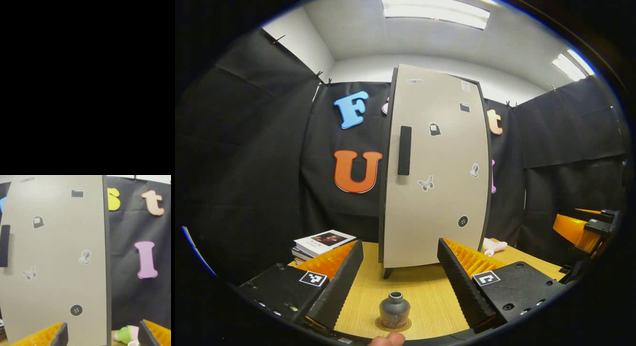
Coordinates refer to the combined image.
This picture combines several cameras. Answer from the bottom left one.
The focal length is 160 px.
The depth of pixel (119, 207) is 111.1 cm.
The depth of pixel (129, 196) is 112.8 cm.
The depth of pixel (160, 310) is 100.7 cm.
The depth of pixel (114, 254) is 107.7 cm.
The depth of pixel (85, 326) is 43.4 cm.
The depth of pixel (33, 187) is 43.5 cm.
